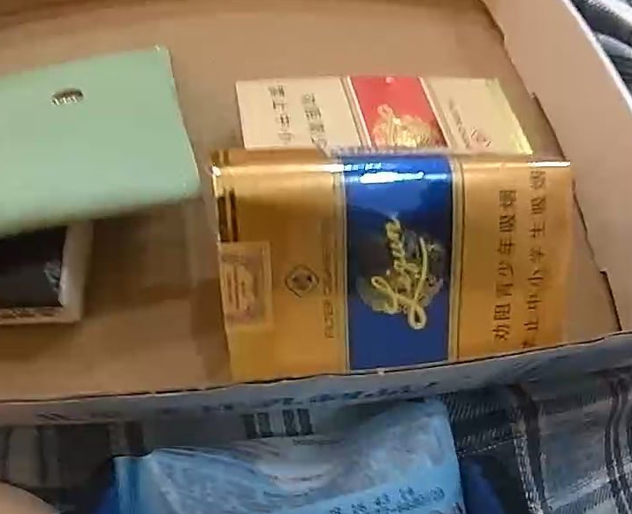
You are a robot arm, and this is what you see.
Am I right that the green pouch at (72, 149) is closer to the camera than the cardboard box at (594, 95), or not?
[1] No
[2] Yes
2
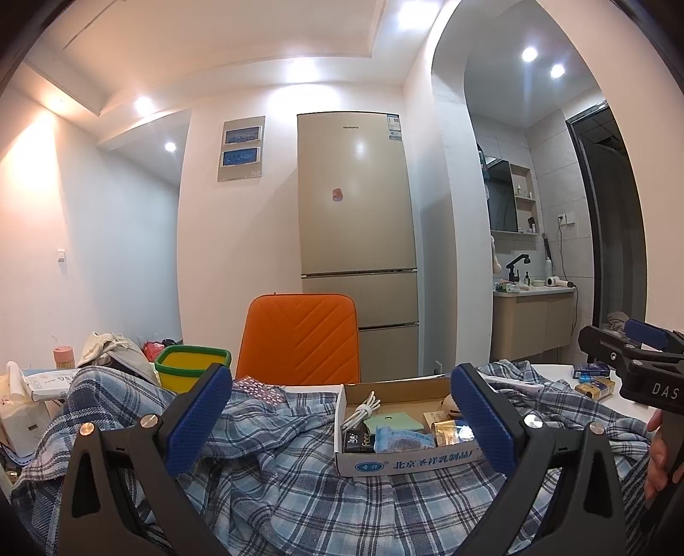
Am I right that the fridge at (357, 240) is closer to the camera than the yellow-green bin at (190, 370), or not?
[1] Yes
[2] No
2
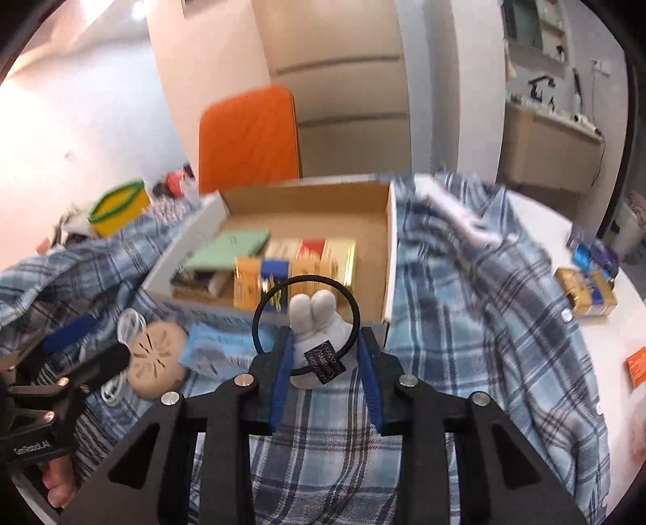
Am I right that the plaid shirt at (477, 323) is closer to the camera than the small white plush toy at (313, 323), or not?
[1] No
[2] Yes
1
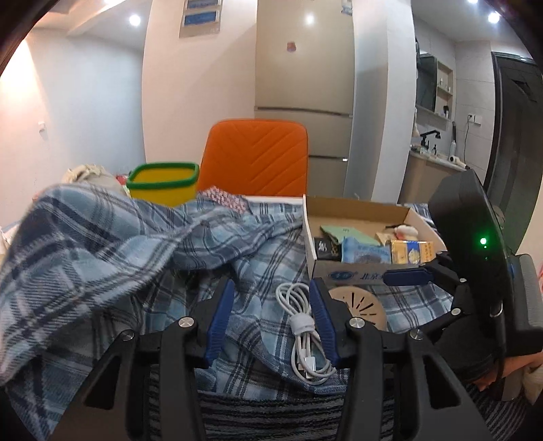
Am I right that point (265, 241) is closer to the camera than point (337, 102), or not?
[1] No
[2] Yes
2
